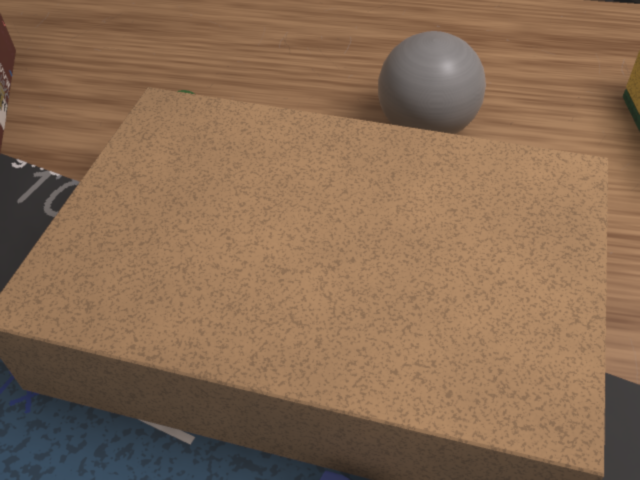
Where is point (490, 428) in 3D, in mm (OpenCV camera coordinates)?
(54, 60, 220)

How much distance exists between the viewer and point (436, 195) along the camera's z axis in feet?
0.947

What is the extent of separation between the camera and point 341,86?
1.377 feet

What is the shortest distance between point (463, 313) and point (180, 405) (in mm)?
109

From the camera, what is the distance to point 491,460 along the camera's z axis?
0.728ft

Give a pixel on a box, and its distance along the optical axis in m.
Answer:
[328, 292], 0.257 m

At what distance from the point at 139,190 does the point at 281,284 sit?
0.081 m

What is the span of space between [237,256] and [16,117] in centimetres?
21.7

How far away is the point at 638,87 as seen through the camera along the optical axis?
0.383 metres

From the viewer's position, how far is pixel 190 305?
0.255m

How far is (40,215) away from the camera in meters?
0.355

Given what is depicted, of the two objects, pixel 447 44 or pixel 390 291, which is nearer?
pixel 390 291

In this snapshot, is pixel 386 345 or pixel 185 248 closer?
pixel 386 345

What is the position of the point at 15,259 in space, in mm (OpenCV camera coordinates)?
(-147, 9, 336)

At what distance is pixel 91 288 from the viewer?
0.859 feet

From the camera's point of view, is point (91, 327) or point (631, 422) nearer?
point (91, 327)

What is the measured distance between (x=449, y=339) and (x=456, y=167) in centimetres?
8.8

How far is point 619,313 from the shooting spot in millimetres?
306
